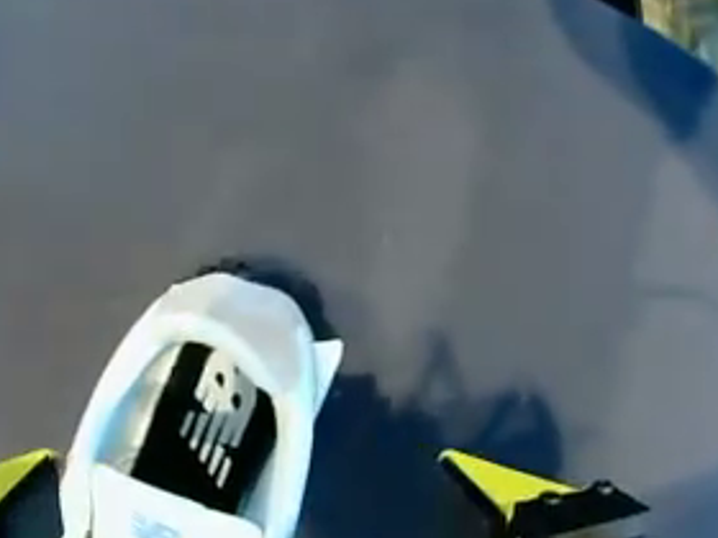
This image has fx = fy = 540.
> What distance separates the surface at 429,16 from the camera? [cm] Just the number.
31.8
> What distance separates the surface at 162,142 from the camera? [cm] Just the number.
28.9
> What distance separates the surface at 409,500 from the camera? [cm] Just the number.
27.4
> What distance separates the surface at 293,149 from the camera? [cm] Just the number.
29.6
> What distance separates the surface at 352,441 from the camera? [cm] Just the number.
27.6
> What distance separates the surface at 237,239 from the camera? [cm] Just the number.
28.5
